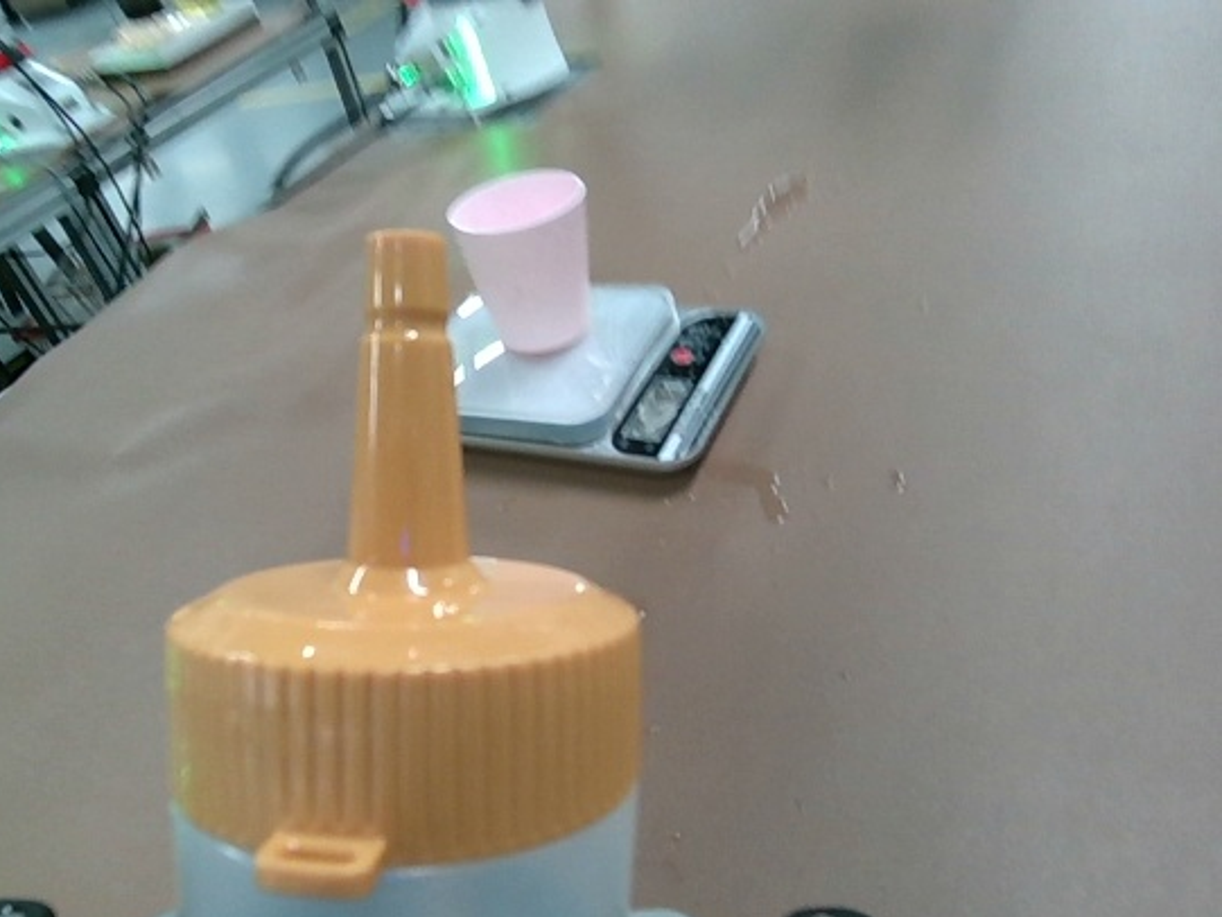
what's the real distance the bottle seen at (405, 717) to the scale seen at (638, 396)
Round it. ~0.44 metres
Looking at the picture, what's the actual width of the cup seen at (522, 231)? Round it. ~0.07 metres
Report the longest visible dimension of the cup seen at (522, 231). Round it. ~0.10 metres
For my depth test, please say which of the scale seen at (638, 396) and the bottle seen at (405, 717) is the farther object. the scale
